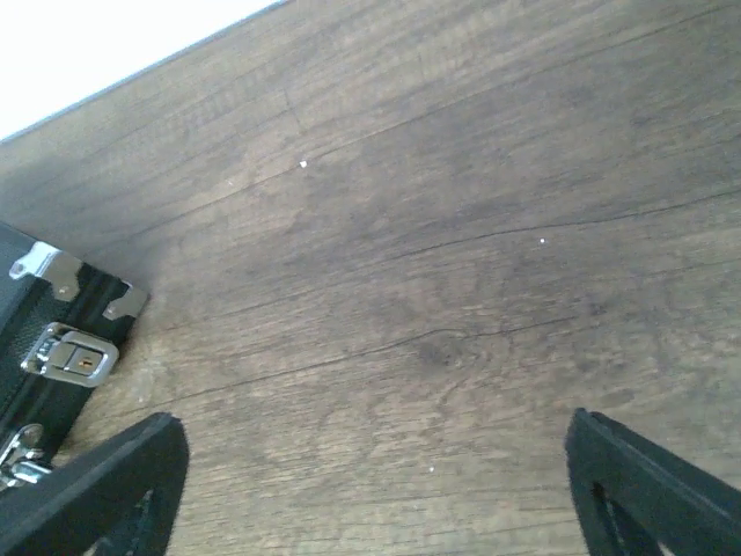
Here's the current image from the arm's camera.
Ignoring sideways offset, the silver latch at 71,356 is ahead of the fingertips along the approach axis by 11.8 cm.
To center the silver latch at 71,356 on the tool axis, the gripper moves 15.6 cm left and 6.2 cm down.
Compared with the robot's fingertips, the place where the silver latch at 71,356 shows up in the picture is higher.
